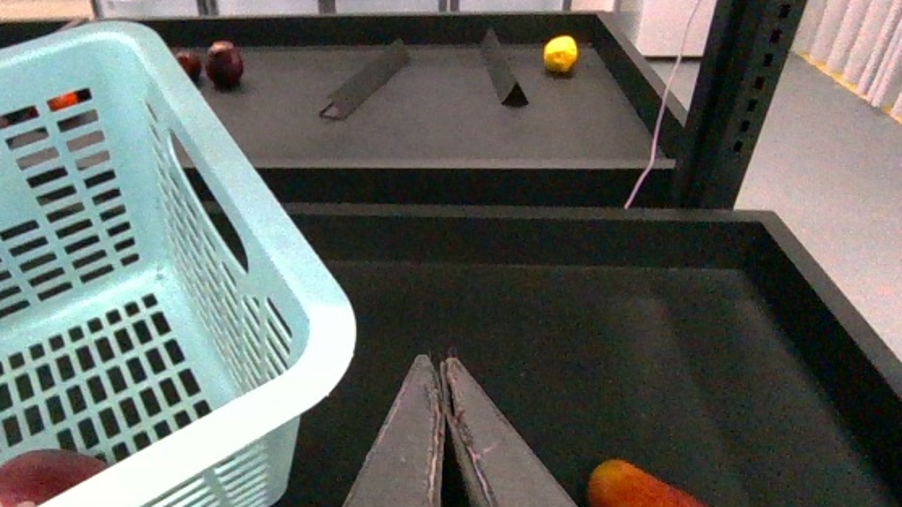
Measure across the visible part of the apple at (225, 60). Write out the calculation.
Real span ≈ 9.4 cm
Opposite edges: (225, 41), (225, 88)
Span in pixels = 88 - 41 = 47 px
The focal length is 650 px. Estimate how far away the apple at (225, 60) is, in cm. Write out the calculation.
Depth = focal length * real span / span in pixels = 650 * 9.4 / 47 = 130.0 cm
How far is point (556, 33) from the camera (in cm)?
148.7
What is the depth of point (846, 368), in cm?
60.0
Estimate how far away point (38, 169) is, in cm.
39.8
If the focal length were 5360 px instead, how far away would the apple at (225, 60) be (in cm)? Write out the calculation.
Depth = focal length * real span / span in pixels = 5360 * 9.4 / 47 = 1072.0 cm
